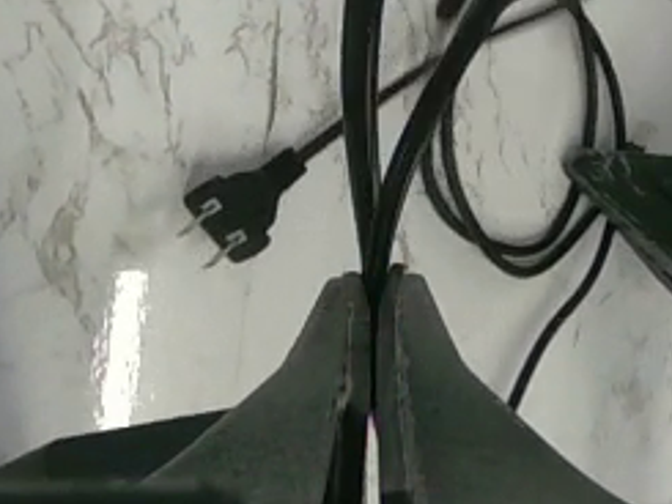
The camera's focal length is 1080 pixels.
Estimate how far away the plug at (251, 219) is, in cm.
36.9
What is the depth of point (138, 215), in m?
0.329
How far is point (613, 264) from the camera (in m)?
0.531
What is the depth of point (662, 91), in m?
0.557
